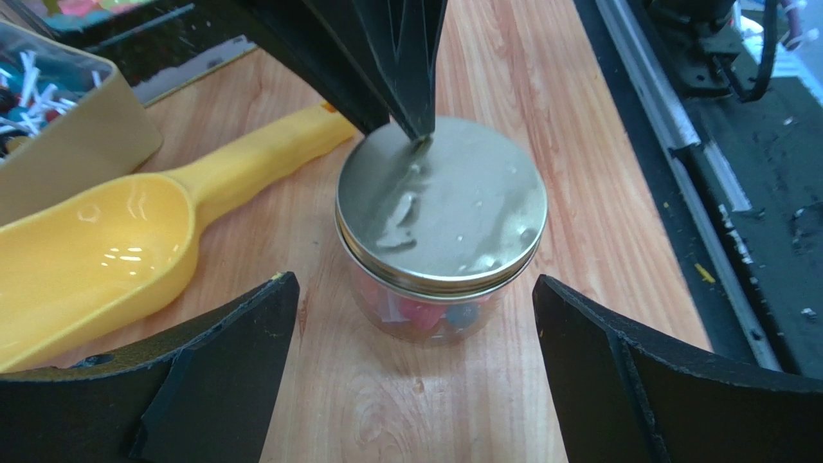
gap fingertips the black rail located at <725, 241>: 206 millimeters
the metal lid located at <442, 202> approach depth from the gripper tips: 28 millimeters
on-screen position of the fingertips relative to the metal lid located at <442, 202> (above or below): below
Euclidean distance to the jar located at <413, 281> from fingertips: 7 millimeters
